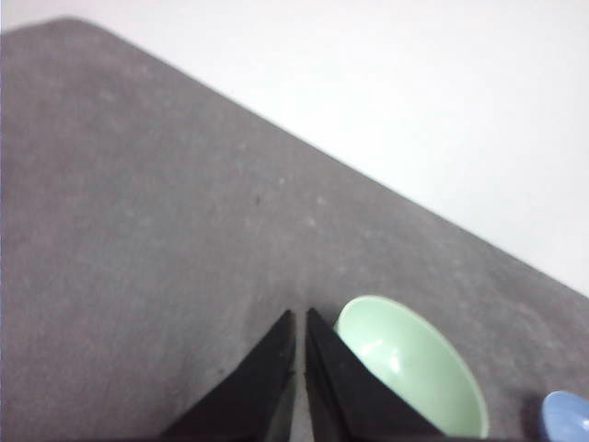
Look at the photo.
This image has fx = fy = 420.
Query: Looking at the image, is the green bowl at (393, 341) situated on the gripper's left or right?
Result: right
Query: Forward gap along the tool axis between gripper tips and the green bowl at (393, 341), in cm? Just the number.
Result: 21.7
